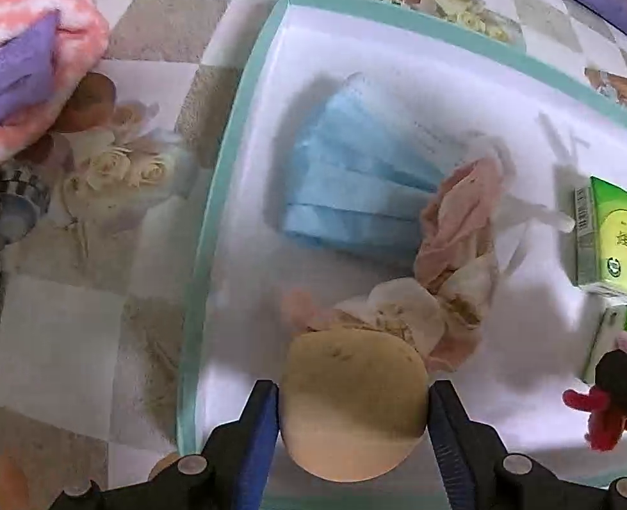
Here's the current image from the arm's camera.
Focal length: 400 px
Q: Now determine: the pink rag at (458, 229) or the point at (98, 325), which is farther from the camera?
[a] the pink rag at (458, 229)
[b] the point at (98, 325)
A: b
Q: Now determine: the point at (23, 418) or the point at (583, 56), which is farther from the camera?
[a] the point at (23, 418)
[b] the point at (583, 56)
A: b
Q: Now determine: the point at (519, 242) or the tray at (225, 158), which is farther from the camera?
[a] the point at (519, 242)
[b] the tray at (225, 158)
A: a
Q: Now determine: the blue masks at (359, 177) or the point at (212, 11), which is farther from the camera?
[a] the point at (212, 11)
[b] the blue masks at (359, 177)
A: a
Q: Judging from the image, how far is the point at (212, 11) from the point at (120, 273)?
[a] 15.7 centimetres
[b] 7.6 centimetres
[c] 3.6 centimetres
[d] 1.7 centimetres
A: a
Q: Give the 3D distance separating the pink rag at (458, 229) and the blue masks at (359, 177).
[a] 2.1 centimetres
[b] 4.5 centimetres
[c] 21.6 centimetres
[d] 9.9 centimetres
A: b
Q: Quick one: depth of the point at (120, 273)?
[a] 28.0 centimetres
[b] 15.1 centimetres
A: b
